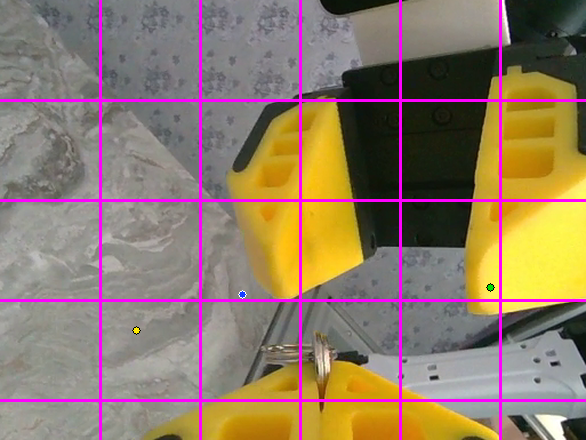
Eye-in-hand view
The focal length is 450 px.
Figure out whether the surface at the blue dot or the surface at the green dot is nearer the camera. the surface at the green dot
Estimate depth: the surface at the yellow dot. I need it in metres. approximately 0.455 m
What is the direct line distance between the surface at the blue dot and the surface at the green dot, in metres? approximately 0.542 m
